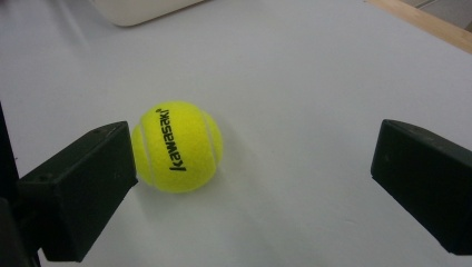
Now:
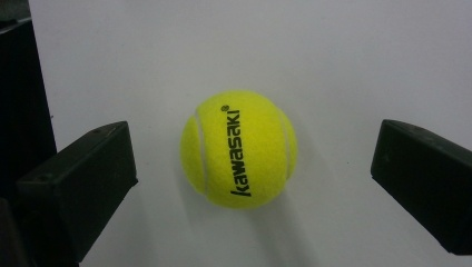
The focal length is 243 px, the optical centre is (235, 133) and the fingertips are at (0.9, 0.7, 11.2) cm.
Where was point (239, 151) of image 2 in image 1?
[170, 135]
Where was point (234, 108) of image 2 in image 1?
[165, 109]
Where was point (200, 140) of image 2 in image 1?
[142, 135]
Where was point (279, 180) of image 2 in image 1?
[206, 156]
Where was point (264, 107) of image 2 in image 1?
[187, 106]
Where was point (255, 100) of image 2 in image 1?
[181, 103]
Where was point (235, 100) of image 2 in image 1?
[166, 104]
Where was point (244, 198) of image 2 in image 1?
[181, 173]
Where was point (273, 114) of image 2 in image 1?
[194, 110]
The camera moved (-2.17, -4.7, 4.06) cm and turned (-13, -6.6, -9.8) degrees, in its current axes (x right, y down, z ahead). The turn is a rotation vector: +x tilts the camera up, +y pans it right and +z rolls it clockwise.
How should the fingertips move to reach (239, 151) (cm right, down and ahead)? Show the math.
Match in image 1: (170, 135)
Lens distortion: small
Corrected for the turn = (170, 135) rotated by (13, 6.6, 9.8) degrees = (203, 71)
Parallax in y = 71 - 151 = -80 px
Pixels from centre = 71 - 133 = -62 px
Depth = (focal length · move down - pixels from centre · move ahead) / parallax = (243 · (-4.7) - (-62) · 4.06) / (-80) = (-1142.1 - (-251.72)) / (-80) = -890.38 / (-80) = 11.1 cm
Right of the camera = (x - centre x) · depth / focal length = (239 - 235) · 11.1 / 243 = 0.2 cm
Down from the camera = (y - centre y) · depth / focal length = (151 - 133) · 11.1 / 243 = 0.8 cm
From the fingertips = (right, down, depth) - fingertips = (0.2, 0.8, 11.1) - (0.9, 0.7, 11.2) = (-0.7, 0.1, -0.1) cm
Is that point where the fingertips would close? yes
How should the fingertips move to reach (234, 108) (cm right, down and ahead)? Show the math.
Match in image 1: (165, 109)
Lens distortion: small
Corrected for the turn = (165, 109) rotated by (13, 6.6, 9.8) degrees = (202, 43)
Parallax in y = 43 - 108 = -65 px
Pixels from centre = 43 - 133 = -90 px
Depth = (focal length · move down - pixels from centre · move ahead) / parallax = (243 · (-4.7) - (-90) · 4.06) / (-65) = (-1142.1 - (-365.4)) / (-65) = -776.7 / (-65) = 11.9 cm
Right of the camera = (x - centre x) · depth / focal length = (234 - 235) · 11.9 / 243 = 0.0 cm
Down from the camera = (y - centre y) · depth / focal length = (108 - 133) · 11.9 / 243 = -1.2 cm
From the fingertips = (right, down, depth) - fingertips = (0.0, -1.2, 11.9) - (0.9, 0.7, 11.2) = (-0.9, -1.9, 0.7) cm
Is that point where the fingertips would close? maybe
